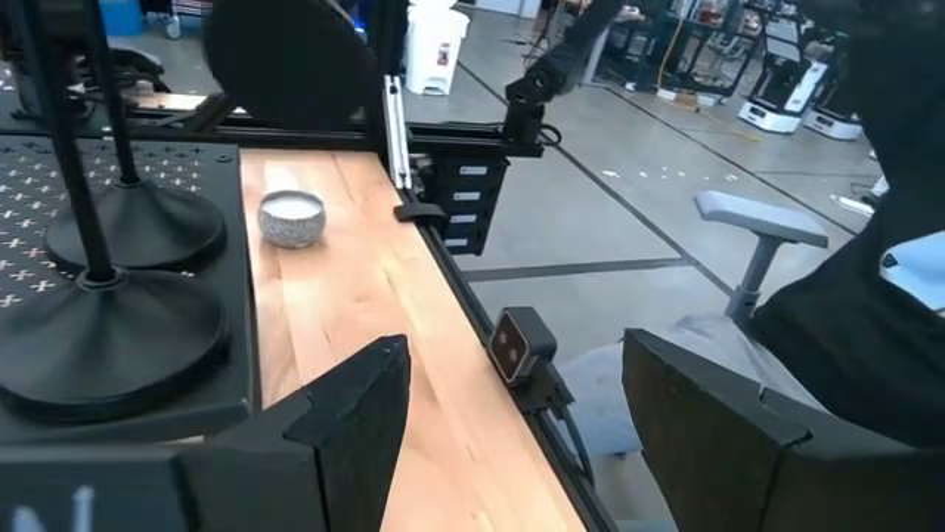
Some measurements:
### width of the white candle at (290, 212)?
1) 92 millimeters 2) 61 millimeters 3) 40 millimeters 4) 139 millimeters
2)

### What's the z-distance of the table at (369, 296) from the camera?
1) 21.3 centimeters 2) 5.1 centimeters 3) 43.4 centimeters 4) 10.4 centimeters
3)

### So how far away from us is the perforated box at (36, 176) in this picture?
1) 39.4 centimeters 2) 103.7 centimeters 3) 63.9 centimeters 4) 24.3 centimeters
4)

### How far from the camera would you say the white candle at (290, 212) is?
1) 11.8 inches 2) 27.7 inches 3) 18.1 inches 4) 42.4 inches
3)

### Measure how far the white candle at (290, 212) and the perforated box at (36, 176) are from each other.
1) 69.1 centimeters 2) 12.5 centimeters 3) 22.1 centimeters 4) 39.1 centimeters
3)

